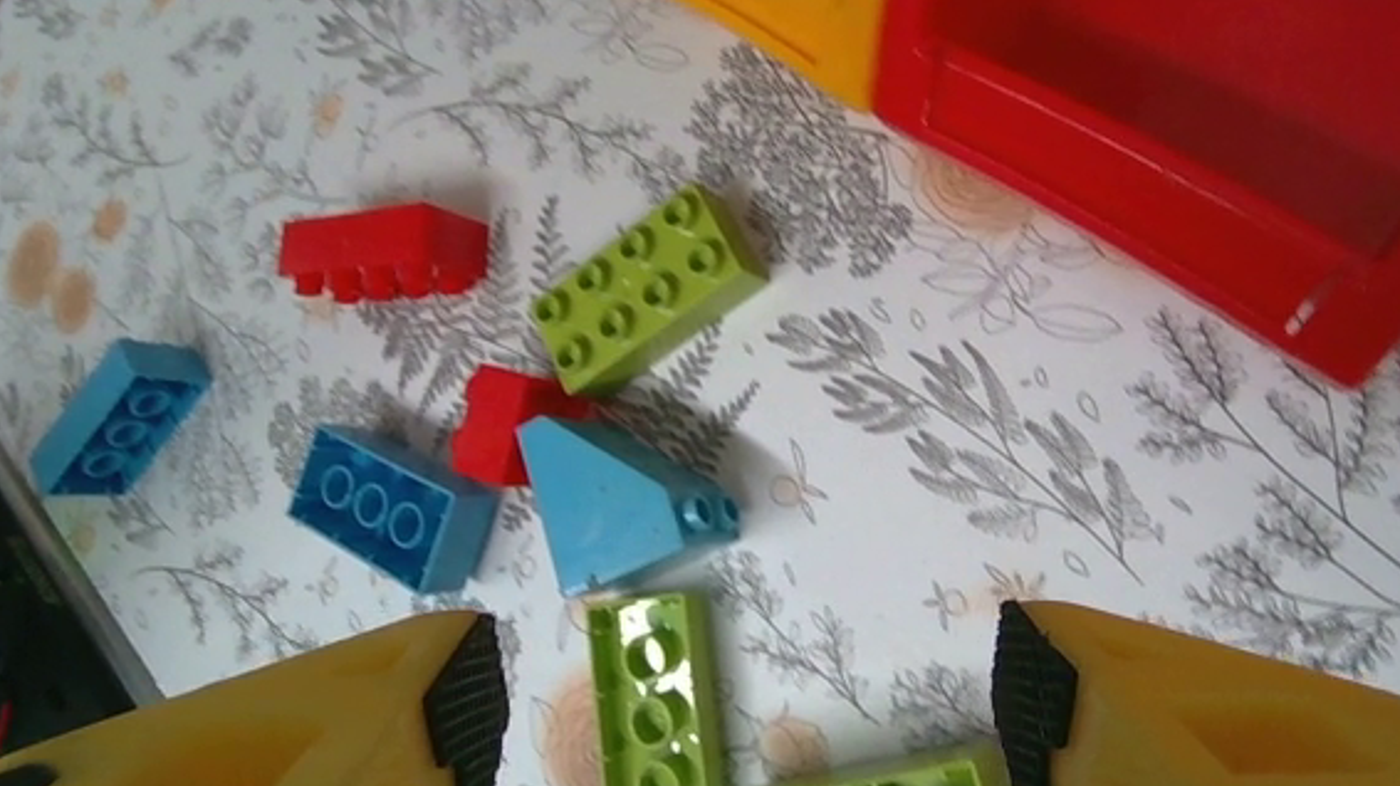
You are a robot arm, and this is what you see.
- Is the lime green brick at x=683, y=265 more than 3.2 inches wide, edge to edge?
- no
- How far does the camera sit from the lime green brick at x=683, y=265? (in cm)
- 26.2 centimetres, roughly.
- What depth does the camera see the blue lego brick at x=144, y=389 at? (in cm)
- 35.4 centimetres, roughly.
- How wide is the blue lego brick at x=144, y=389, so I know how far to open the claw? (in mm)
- Roughly 37 millimetres.
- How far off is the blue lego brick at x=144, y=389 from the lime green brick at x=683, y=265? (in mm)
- Roughly 229 millimetres in a straight line.
